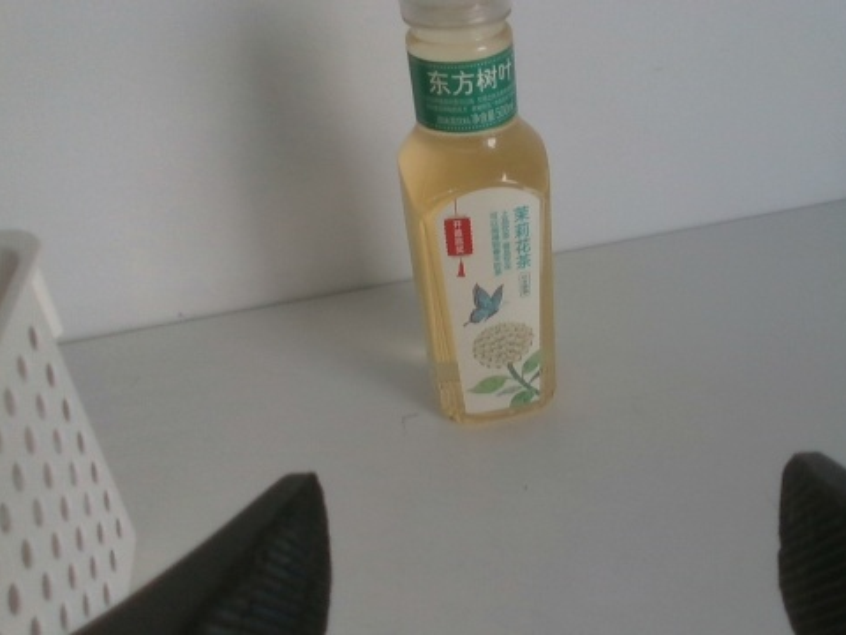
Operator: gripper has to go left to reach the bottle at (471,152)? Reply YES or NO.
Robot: YES.
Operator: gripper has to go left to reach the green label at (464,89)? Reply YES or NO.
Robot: YES.
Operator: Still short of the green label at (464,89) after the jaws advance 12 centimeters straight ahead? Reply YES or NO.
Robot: YES.
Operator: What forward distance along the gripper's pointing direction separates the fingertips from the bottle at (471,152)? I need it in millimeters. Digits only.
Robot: 216
